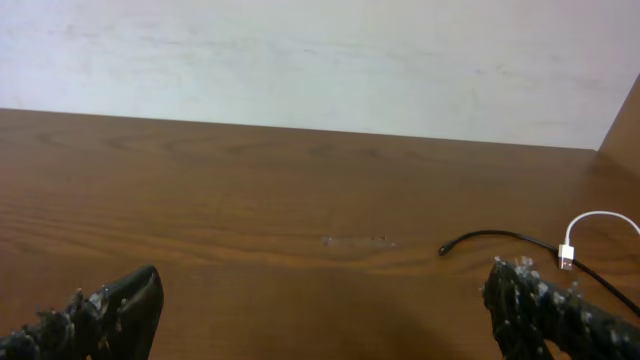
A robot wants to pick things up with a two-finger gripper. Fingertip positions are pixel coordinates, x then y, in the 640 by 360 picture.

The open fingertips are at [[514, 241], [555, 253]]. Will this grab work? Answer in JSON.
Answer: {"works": false, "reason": "finger_hits_object"}

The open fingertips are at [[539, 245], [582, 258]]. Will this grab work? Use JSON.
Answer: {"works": true}

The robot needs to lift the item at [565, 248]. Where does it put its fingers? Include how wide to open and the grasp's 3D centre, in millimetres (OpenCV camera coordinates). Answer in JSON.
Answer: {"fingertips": [[543, 249], [578, 258]], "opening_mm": 34, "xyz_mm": [274, 85, 361]}

